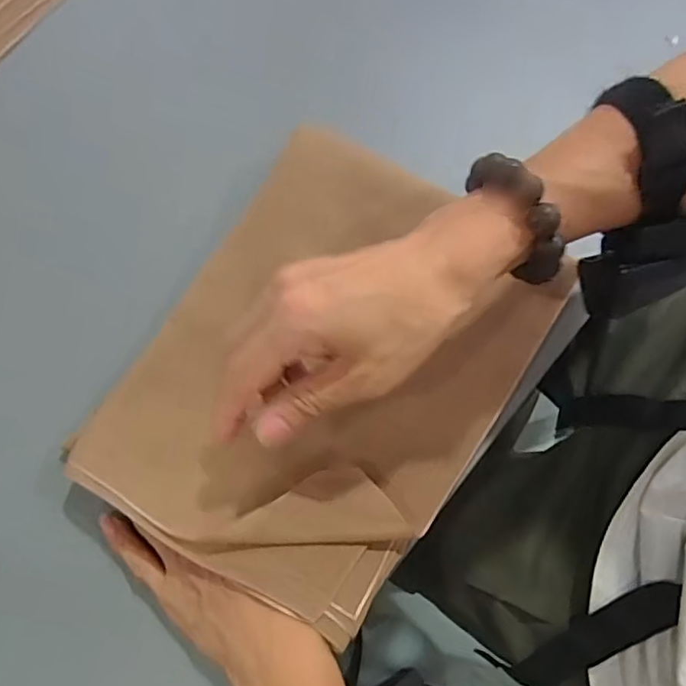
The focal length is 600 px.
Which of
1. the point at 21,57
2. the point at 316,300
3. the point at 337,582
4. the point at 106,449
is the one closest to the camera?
the point at 316,300

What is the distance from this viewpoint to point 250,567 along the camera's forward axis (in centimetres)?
31.7

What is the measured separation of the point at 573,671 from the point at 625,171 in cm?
37.1

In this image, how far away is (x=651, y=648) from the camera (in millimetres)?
389

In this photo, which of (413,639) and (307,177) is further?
(413,639)

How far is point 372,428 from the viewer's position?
37.8 centimetres

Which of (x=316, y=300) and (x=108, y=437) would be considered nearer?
(x=316, y=300)

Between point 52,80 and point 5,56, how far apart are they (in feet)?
0.12

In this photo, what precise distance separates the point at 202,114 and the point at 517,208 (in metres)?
0.44

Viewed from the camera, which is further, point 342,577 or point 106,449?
point 106,449

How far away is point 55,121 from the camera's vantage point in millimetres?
554

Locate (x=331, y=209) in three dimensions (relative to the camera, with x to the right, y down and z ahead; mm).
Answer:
(-7, -88, 419)

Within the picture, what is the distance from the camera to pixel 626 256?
0.990 ft

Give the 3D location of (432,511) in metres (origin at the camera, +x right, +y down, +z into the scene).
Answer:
(0.055, 0.103, 0.352)

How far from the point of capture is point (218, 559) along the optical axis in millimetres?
323

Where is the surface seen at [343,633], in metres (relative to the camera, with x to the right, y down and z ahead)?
(0.001, 0.159, 0.308)

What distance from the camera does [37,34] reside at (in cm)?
53.9

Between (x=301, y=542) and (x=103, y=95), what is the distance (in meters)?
0.45

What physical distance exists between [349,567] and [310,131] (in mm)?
287

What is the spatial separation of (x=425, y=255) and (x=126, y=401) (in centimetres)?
21.0

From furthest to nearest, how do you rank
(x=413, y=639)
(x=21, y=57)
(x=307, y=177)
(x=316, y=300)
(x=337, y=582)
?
(x=413, y=639) > (x=21, y=57) > (x=307, y=177) > (x=337, y=582) > (x=316, y=300)

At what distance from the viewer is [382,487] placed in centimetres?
36.1

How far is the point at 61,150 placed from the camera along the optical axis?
56.2 centimetres
